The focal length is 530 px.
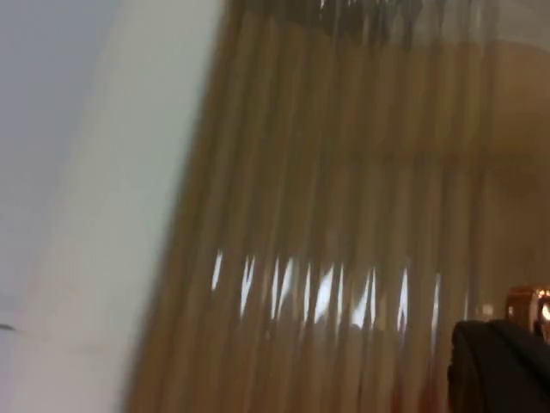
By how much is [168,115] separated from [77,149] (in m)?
0.062

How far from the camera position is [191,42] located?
13.34 inches

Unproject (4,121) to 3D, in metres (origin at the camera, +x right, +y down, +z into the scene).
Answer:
(-0.177, -0.061, 0.344)

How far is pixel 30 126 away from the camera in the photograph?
343 mm

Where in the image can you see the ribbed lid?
[326, 216]

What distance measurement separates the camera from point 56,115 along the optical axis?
1.127 feet

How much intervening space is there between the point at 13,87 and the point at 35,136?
0.041m

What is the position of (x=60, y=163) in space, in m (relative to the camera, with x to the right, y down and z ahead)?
(-0.137, -0.033, 0.333)

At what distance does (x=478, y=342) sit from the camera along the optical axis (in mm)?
105

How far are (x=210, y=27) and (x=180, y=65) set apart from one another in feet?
0.102

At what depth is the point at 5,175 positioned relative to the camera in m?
0.333

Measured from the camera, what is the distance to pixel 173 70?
13.25 inches

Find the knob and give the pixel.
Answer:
(528,305)

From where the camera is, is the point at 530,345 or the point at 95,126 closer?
the point at 530,345

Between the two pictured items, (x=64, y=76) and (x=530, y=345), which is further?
(x=64, y=76)

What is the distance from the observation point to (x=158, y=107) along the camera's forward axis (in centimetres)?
33.3

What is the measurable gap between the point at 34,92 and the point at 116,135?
6.8 centimetres

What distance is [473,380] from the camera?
0.103 metres

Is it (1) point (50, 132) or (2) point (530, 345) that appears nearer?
(2) point (530, 345)
